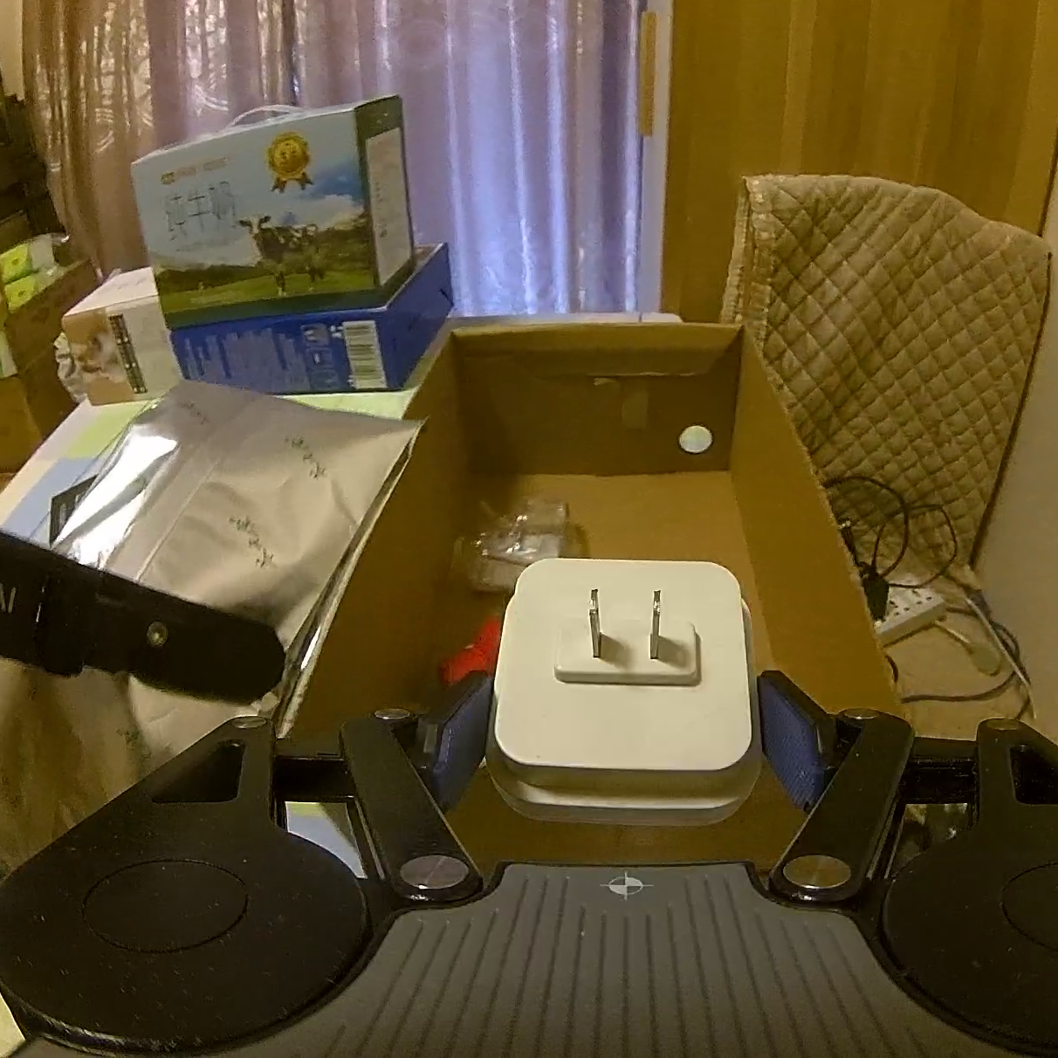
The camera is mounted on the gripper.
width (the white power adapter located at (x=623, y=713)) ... 5.2 centimetres
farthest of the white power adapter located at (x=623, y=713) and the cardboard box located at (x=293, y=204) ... the cardboard box
